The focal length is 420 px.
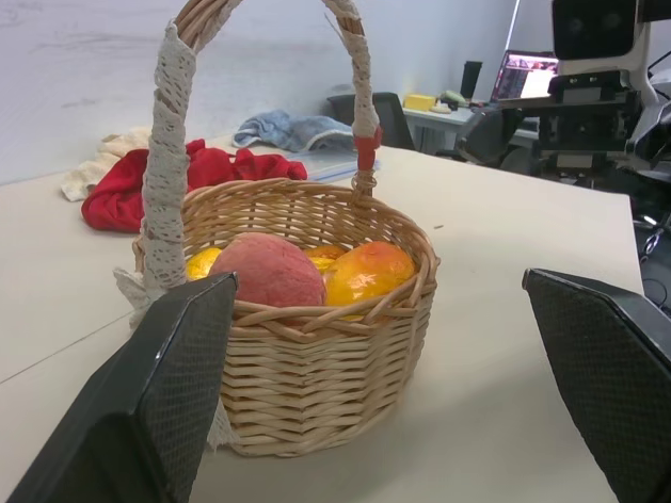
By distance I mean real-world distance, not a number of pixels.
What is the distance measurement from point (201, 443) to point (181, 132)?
0.134 metres

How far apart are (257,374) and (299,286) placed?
49 millimetres

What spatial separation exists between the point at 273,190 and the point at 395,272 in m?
0.145

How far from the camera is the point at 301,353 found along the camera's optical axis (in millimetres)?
209

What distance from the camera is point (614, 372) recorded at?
0.070 meters

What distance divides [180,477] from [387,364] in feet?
0.615

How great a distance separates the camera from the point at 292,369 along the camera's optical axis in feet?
0.691

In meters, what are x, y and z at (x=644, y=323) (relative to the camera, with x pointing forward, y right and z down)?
(0.067, 0.049, 0.012)

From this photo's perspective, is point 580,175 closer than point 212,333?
No

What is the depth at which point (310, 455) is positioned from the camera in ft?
0.806

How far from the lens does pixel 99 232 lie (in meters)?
0.492

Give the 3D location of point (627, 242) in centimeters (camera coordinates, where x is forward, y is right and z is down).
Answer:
(56.8, 39.4, -1.2)

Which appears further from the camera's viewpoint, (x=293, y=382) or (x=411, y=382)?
(x=411, y=382)

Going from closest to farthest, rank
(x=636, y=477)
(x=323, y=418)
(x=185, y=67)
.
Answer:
(x=636, y=477)
(x=185, y=67)
(x=323, y=418)

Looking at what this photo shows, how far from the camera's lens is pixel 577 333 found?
81 millimetres

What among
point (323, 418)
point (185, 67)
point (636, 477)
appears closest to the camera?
point (636, 477)

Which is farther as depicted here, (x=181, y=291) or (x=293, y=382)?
(x=293, y=382)

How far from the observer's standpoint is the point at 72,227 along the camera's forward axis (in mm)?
501

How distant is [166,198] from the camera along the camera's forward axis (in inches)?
6.76

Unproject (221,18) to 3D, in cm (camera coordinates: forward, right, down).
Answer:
(17.0, -4.7, -9.5)

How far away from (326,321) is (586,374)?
0.135m

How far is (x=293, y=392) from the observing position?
216 millimetres
